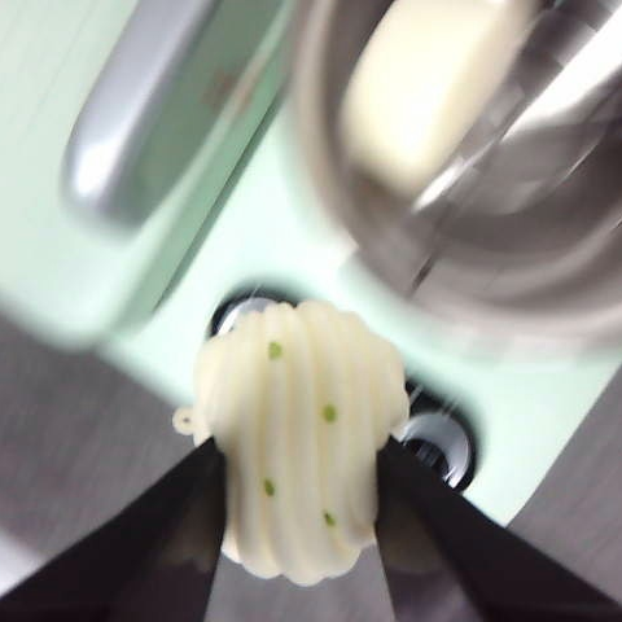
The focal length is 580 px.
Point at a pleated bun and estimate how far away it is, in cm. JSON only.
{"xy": [299, 439], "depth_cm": 10.9}
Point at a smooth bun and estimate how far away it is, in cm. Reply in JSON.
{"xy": [428, 86], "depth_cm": 17.9}
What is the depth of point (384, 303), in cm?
25.2
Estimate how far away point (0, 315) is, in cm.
34.1
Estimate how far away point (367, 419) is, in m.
0.112
